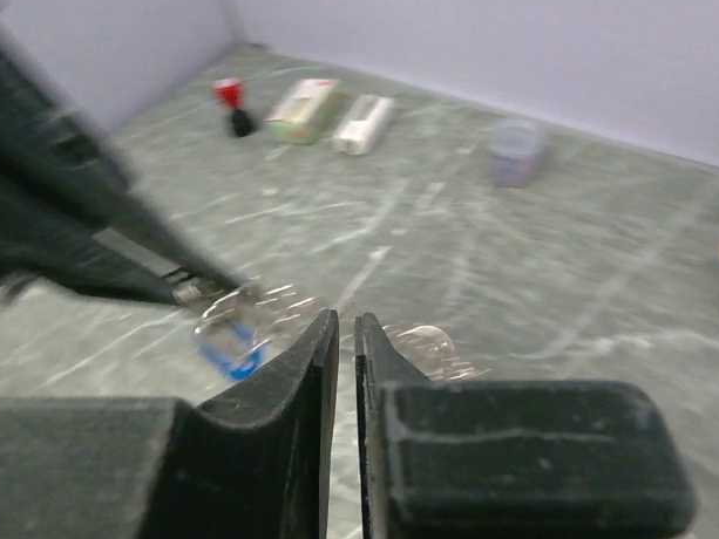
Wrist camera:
**In three-dimensional space, how far apart are point x=39, y=206 and point x=394, y=345?
Options: 55 centimeters | 33 centimeters**
33 centimeters

**Estimate the camera's range to point x=110, y=321.
Options: 49 centimeters | 89 centimeters**
49 centimeters

**Is the distance from the camera to point x=270, y=107 greater than the distance to point x=394, y=345?
Options: Yes | No**
Yes

**is point x=104, y=199 behind point x=424, y=199 depth-wise
Options: No | Yes**
No

**how far between point x=424, y=199 and point x=104, y=199
Options: 21 centimeters | 42 centimeters | 30 centimeters**
42 centimeters

**Please tell me the depth of point x=195, y=117 as seen from the camera.
Options: 15 centimeters | 33 centimeters | 71 centimeters**
71 centimeters

**Tell me how far it is between point x=270, y=107 and point x=195, y=117.
Options: 24 centimeters | 6 centimeters | 12 centimeters**
12 centimeters

**Please report the distance between the lens and point x=39, y=206.
Options: 8 centimeters | 4 centimeters | 14 centimeters**
14 centimeters

